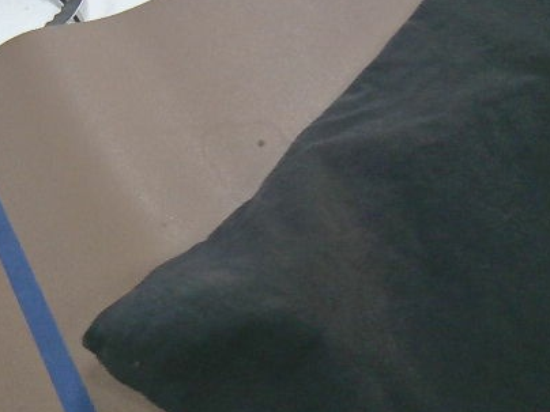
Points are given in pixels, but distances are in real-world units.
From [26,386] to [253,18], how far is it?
0.215 m

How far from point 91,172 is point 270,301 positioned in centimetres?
10.7

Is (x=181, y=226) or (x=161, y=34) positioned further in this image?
(x=161, y=34)

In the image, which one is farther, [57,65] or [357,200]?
[57,65]

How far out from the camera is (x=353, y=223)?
266 mm

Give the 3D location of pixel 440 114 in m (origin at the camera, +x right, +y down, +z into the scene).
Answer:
(0.077, -0.043, 0.302)

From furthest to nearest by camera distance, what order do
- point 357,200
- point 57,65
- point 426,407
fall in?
point 57,65, point 357,200, point 426,407

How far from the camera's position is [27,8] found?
1.625 ft

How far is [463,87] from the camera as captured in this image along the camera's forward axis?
0.312 metres

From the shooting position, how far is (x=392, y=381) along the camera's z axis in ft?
0.767

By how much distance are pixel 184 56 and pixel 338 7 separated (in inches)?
3.44

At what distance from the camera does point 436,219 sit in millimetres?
265

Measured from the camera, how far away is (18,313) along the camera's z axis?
0.813ft

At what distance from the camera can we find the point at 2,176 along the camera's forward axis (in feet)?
0.928

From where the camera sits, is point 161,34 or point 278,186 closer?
point 278,186

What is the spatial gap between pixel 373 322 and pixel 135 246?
10.2 centimetres

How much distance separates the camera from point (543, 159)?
0.281m

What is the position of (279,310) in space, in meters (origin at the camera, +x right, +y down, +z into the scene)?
(0.002, 0.039, 0.238)

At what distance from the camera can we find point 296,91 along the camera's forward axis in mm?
311

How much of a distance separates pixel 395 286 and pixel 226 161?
95mm

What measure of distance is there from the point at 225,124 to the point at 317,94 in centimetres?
4.8

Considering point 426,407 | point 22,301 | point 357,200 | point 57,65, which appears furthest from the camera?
point 57,65

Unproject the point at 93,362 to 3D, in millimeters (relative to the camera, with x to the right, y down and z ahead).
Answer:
(-70, 60, 238)
